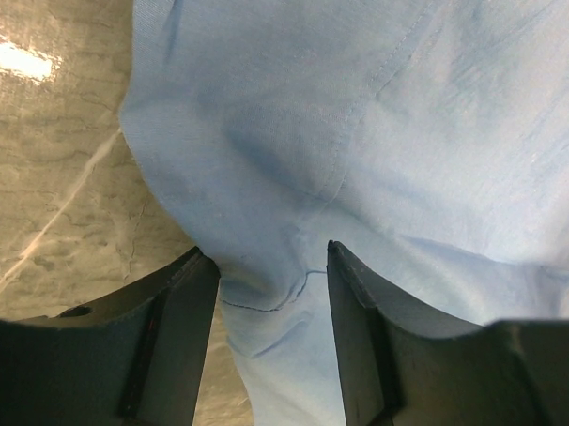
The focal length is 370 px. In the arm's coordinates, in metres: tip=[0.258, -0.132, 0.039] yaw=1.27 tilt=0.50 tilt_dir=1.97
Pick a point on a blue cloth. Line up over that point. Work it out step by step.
Blue cloth: at (398, 116)
Where the gripper would land: (253, 213)
Error right in the picture ≈ 0.071 m
Error up in the picture ≈ 0.038 m
Picture right, in the arm's axes = (cos(yaw), sin(yaw)) = (cos(1.27), sin(1.27)) = (0.296, 0.955)
Picture up, in the arm's axes = (-sin(yaw), cos(yaw)) = (-0.955, 0.296)
Move = error right · picture right + error up · picture up = 0.071 · (0.296, 0.955) + 0.038 · (-0.955, 0.296) = (-0.015, 0.079) m
Target = tip + move = (0.258, -0.132) + (-0.015, 0.079) = (0.243, -0.053) m
Length of the move = √((-0.015)² + 0.079²) = 0.080 m
Lined up before the move (within 0.02 m)? 0.080 ≥ 0.02, so no
